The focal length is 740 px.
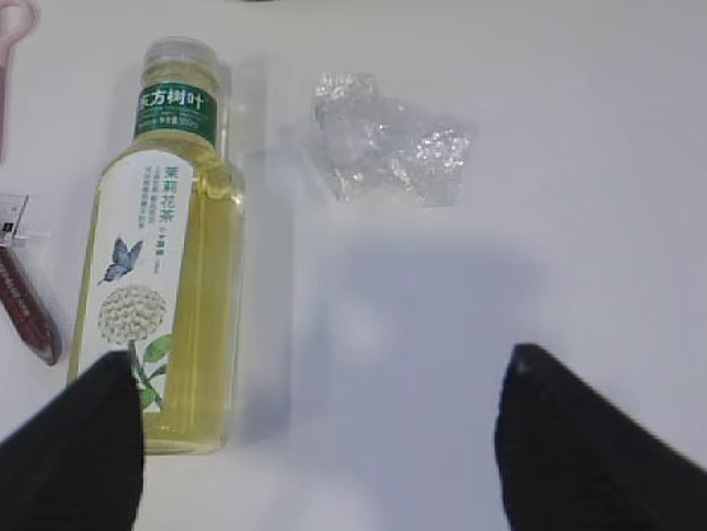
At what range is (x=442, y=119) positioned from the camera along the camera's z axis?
0.398m

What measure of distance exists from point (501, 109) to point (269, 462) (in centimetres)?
21.7

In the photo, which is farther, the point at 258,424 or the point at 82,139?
the point at 82,139

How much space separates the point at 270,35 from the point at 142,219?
0.166m

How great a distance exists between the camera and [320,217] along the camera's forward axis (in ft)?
1.259

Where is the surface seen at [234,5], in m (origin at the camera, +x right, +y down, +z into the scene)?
(-0.073, -0.159, 0.441)

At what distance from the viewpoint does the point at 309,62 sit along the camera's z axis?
0.421 m

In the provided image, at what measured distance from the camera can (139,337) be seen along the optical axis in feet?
0.990

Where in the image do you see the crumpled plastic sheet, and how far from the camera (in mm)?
(388,148), 377 mm

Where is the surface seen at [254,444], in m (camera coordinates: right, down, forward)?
(-0.046, 0.082, 0.346)

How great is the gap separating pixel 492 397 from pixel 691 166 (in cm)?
15.5

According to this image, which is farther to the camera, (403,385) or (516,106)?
(516,106)

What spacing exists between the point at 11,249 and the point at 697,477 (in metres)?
0.379

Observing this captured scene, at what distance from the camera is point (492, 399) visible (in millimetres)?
345

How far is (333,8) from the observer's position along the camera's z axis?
0.433 m

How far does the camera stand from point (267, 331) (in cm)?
36.4

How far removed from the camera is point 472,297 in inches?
14.24
